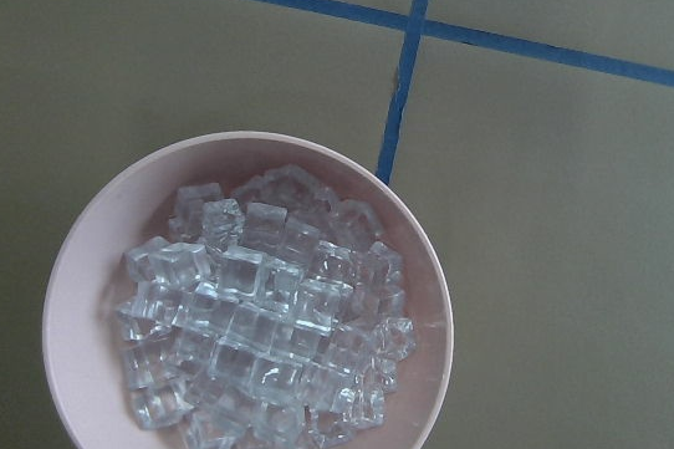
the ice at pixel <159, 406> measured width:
1.1 in.
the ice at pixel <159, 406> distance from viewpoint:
12.9 in.
